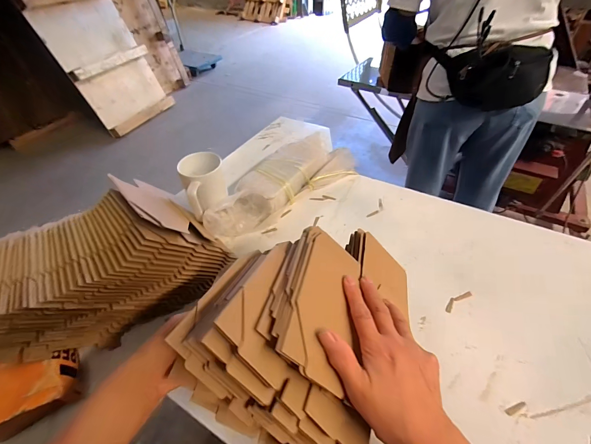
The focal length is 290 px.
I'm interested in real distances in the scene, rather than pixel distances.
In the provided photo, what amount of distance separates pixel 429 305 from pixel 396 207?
24.2 cm

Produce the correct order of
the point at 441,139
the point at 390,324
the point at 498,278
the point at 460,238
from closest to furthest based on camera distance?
the point at 390,324 → the point at 498,278 → the point at 460,238 → the point at 441,139

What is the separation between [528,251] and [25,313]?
80.6cm

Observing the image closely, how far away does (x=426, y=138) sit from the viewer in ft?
3.276

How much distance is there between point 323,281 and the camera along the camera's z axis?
32.3 cm

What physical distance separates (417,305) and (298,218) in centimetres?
29.6

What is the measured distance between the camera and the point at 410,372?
273mm

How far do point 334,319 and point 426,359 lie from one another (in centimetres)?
9.8

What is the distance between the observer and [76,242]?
0.410 m

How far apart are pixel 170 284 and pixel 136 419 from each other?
7.43 inches

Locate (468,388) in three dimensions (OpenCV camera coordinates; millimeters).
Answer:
(240, 231, 401)

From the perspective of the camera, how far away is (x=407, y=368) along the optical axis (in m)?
0.276

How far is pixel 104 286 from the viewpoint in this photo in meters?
0.377

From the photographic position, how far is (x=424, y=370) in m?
0.279

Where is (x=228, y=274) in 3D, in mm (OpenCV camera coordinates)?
(-81, 64, 351)

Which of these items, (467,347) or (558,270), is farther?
(558,270)

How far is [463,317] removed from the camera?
0.477 metres

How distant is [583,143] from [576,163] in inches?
3.79

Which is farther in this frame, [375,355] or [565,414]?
[565,414]

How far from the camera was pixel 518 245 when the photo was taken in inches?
22.39

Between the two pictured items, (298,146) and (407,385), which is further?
(298,146)

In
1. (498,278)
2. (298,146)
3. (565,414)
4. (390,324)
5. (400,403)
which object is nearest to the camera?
(400,403)

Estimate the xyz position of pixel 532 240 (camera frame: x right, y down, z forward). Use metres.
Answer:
(0.471, 0.037, 0.575)
